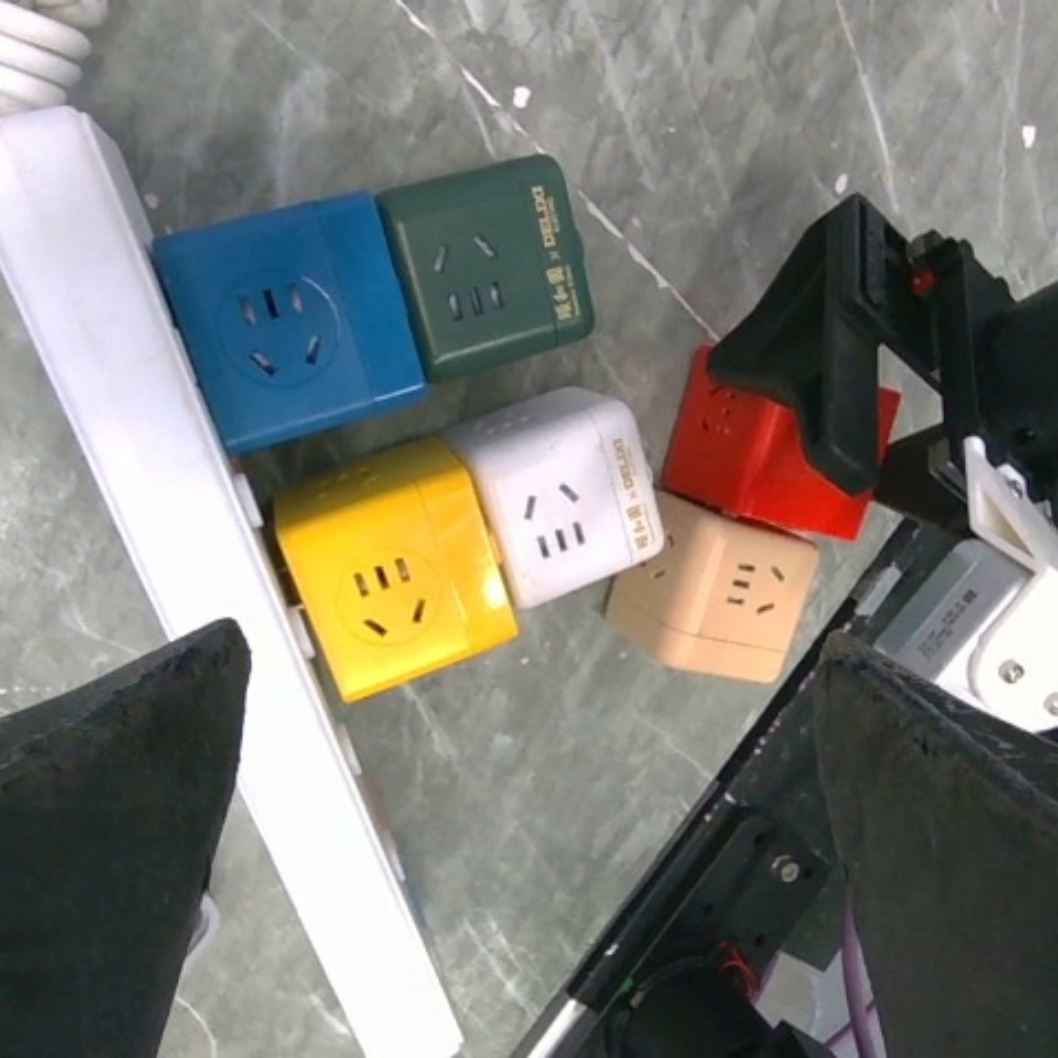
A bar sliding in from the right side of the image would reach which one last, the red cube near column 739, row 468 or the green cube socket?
The green cube socket
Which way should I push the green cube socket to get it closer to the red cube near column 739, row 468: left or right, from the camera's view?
Right
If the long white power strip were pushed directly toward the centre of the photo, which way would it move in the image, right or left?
Right
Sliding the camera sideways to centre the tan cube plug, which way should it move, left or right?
Right
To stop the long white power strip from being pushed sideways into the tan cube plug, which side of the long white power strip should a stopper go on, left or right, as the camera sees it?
Right
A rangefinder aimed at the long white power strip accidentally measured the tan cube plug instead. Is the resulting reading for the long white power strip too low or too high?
Too high
